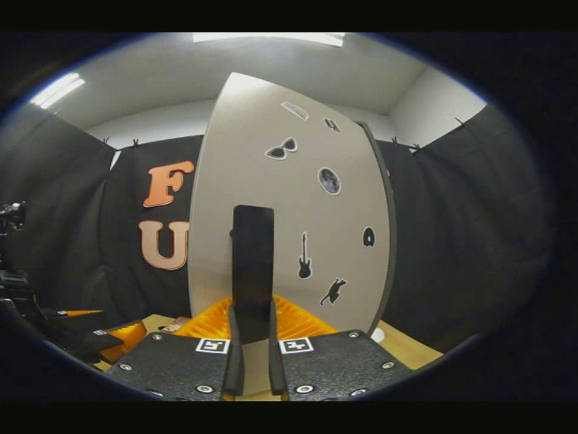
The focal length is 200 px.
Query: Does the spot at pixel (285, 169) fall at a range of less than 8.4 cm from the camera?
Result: nope
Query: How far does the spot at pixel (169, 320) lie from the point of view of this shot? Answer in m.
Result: Close to 0.309 m.
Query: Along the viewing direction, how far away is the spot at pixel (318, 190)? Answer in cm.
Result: 17.2 cm from the camera.
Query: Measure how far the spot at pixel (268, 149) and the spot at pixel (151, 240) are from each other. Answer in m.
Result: About 0.537 m.
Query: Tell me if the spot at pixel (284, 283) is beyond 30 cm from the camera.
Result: nope
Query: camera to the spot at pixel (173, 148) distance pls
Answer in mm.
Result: The camera is 541 mm from the spot at pixel (173, 148).
